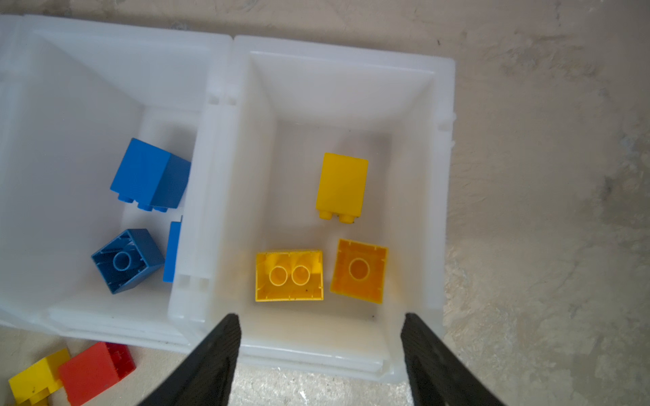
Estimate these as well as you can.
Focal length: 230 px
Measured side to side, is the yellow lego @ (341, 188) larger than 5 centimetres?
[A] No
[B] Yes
[A] No
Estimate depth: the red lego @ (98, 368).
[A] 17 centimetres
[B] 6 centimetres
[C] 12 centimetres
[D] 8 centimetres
[A] 17 centimetres
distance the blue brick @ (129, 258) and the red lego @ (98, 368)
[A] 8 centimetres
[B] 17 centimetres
[A] 8 centimetres
